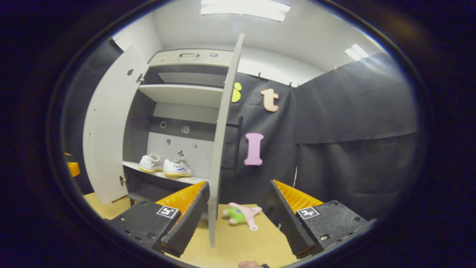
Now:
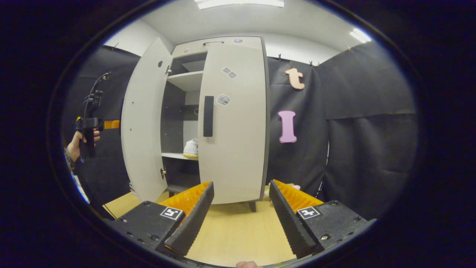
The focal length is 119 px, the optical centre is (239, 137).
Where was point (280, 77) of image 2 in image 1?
[255, 97]
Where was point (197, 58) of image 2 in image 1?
[172, 70]
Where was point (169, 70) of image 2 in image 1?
[142, 79]
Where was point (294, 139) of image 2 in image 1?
[260, 162]
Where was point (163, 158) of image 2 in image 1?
[123, 167]
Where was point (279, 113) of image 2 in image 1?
[246, 135]
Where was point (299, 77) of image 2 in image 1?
[274, 99]
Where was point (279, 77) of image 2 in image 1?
[253, 97]
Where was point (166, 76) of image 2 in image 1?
[137, 85]
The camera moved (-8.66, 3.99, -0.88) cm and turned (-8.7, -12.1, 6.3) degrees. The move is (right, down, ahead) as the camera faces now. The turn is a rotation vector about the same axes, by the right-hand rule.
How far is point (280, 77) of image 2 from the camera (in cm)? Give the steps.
Same point in image 1: (255, 97)
Lens distortion: too large to triangulate
Estimated depth ≈ 97.3 cm
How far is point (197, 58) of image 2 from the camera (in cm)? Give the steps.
Same point in image 1: (172, 70)
Lens distortion: too large to triangulate
Estimated depth ≈ 53.2 cm
